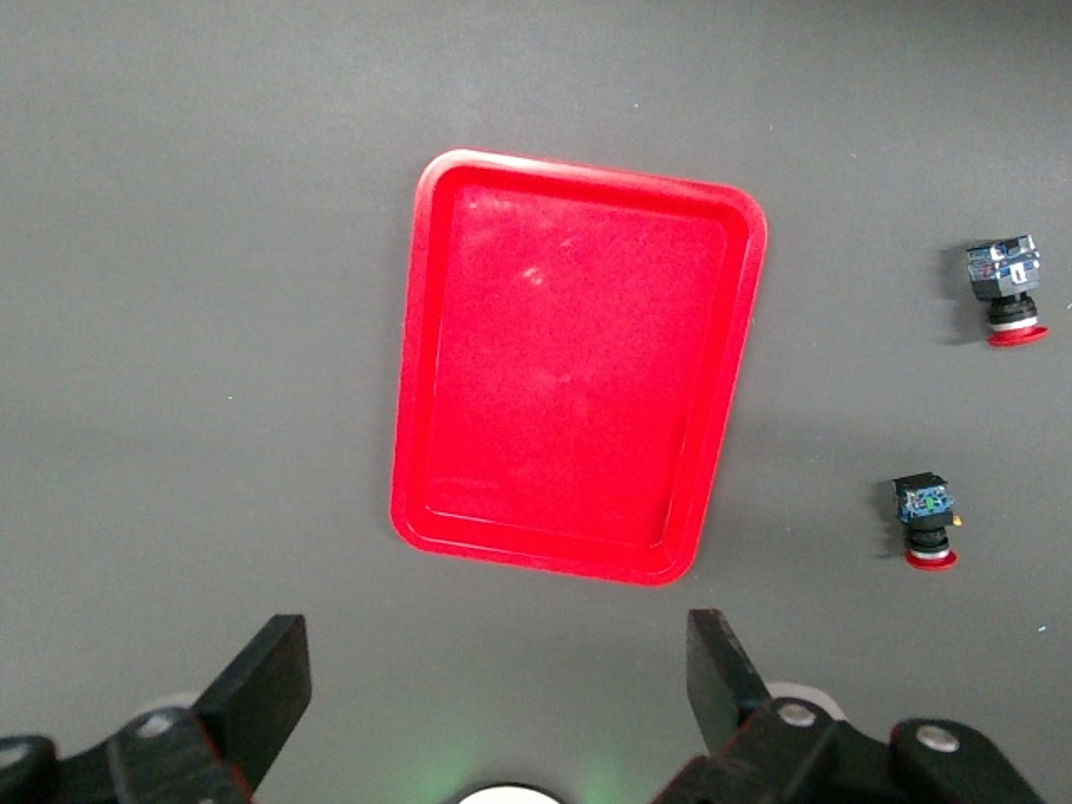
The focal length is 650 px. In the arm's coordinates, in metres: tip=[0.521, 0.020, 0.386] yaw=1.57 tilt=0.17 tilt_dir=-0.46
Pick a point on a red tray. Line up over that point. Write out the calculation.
Red tray: at (578, 369)
Where the gripper would land: (563, 372)
Gap right in the image ≈ 0.012 m
Gap up in the image ≈ 0.003 m
Image right, in the arm's axes = (cos(yaw), sin(yaw)) = (cos(1.57), sin(1.57)) = (0.001, 1.000)
Image up, in the arm's axes = (-sin(yaw), cos(yaw)) = (-1.000, 0.001)
Move = gap right × image right + gap up × image up = 0.012 × (0.001, 1.000) + 0.003 × (-1.000, 0.001) = (-0.003, 0.012) m
Target = tip + move = (0.521, 0.020) + (-0.003, 0.012) = (0.518, 0.032) m
Length of the move = √((-0.003)² + 0.012²) = 0.012 m
Already lined up (within 0.02 m)? 0.012 < 0.02, so yes
